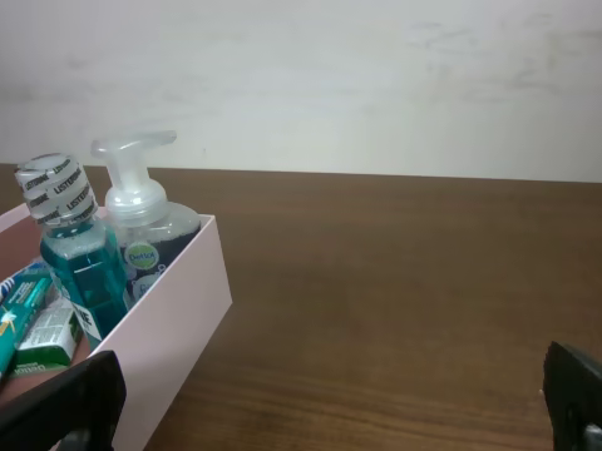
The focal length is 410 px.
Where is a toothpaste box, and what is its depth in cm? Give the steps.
Position in the image: (47, 348)
Endpoints: (28, 332), (73, 354)
Size in the image = √((73 - 28)² + (354 - 332)²) = 50 px
Actual size ≈ 3.7 cm
Depth = focal length · actual size / size in the image = 410 · 3.7 / 50 = 30.3 cm
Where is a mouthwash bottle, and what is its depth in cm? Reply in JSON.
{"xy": [79, 252], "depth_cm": 21.6}
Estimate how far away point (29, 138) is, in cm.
72.3
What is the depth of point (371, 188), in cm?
57.8
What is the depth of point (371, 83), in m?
0.56
